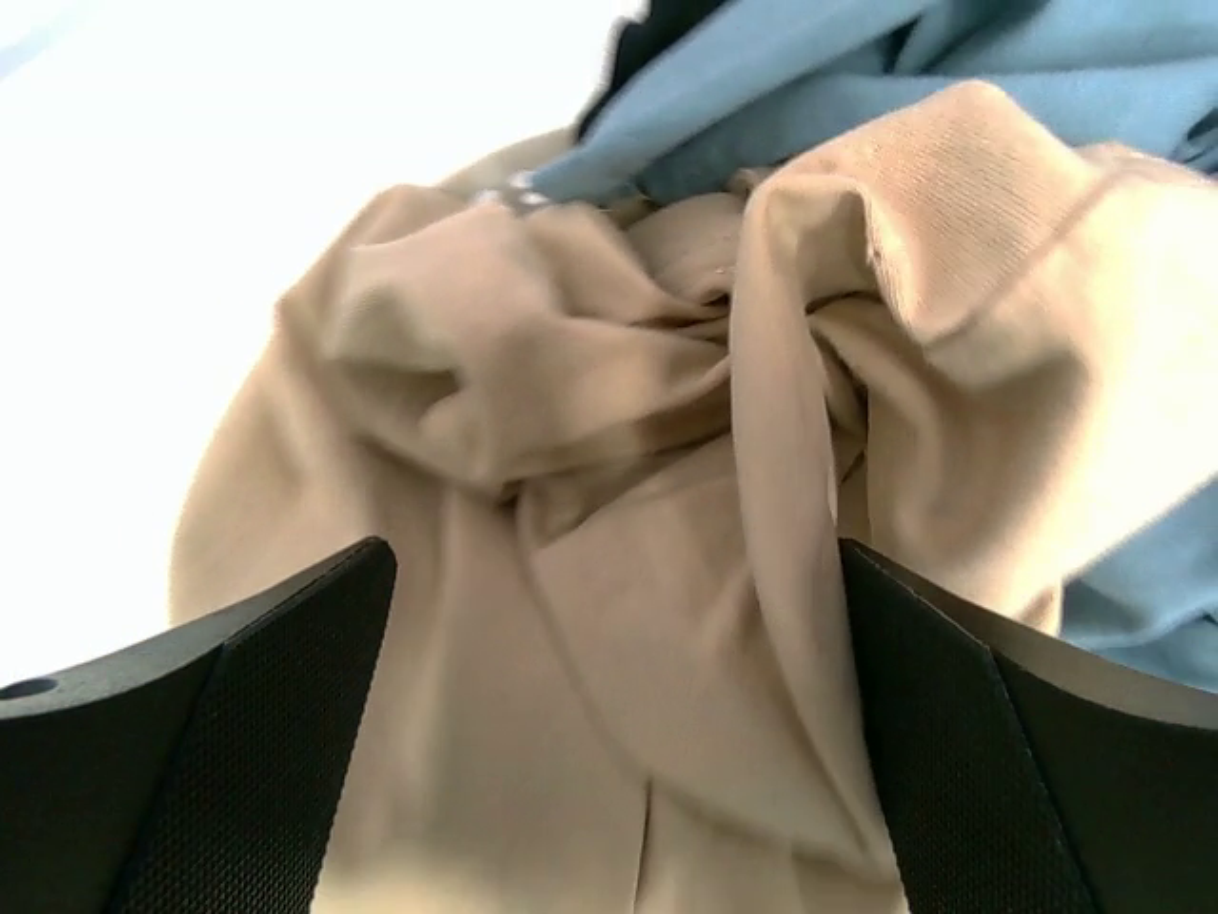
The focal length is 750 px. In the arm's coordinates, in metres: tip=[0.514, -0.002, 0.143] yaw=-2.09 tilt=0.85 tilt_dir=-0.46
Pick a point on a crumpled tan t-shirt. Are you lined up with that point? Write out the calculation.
Crumpled tan t-shirt: at (573, 478)
Spot straight below the gripper: (615, 539)
Offset right in the image ≈ -0.010 m
Offset up in the image ≈ 0.013 m
Image right, in the arm's axes = (cos(yaw), sin(yaw)) = (cos(-2.09), sin(-2.09)) = (-0.496, -0.868)
Image up, in the arm's axes = (-sin(yaw), cos(yaw)) = (0.868, -0.496)
Move = offset right × image right + offset up × image up = -0.010 × (-0.496, -0.868) + 0.013 × (0.868, -0.496) = (0.016, 0.002) m
New position = tip + move = (0.514, -0.002) + (0.016, 0.002) = (0.530, 0.000) m
Length of the move = √(0.016² + 0.002²) = 0.016 m
Lined up (within 0.02 m)? 0.016 < 0.02, so yes
